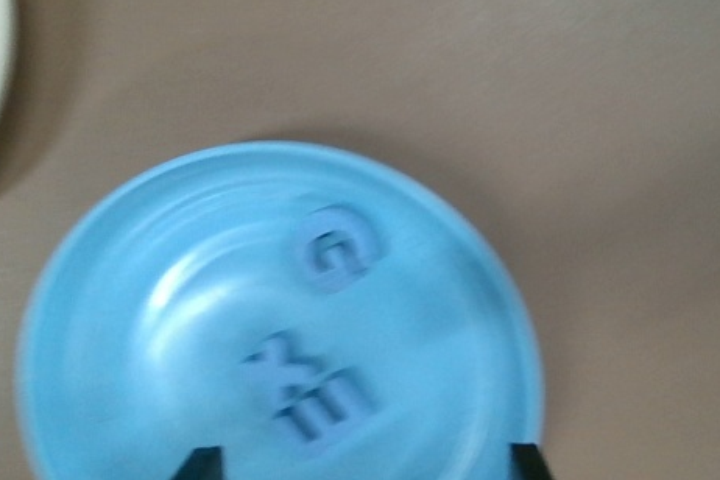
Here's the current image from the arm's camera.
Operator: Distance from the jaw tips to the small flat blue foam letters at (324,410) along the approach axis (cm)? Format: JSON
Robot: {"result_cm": 8.1}
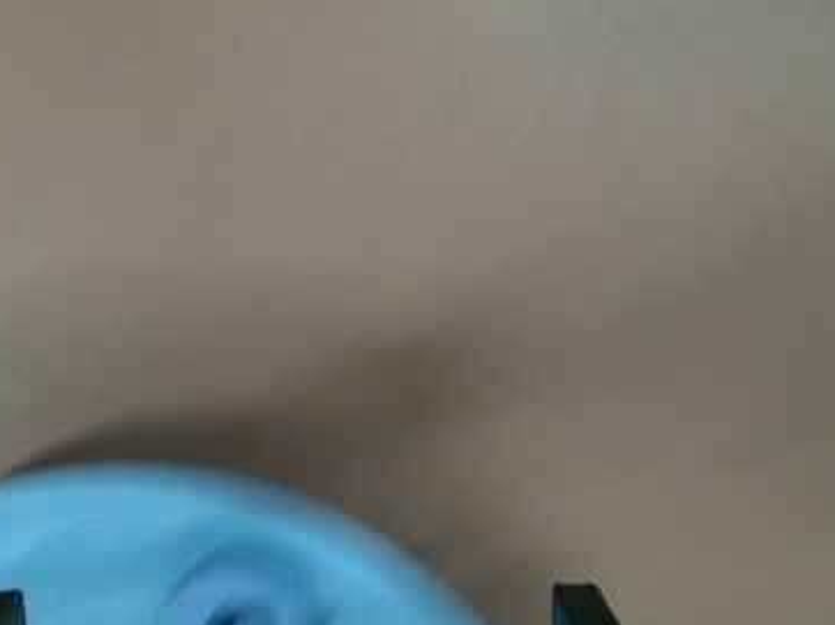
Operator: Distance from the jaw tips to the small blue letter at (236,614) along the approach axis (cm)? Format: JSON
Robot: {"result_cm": 4.4}
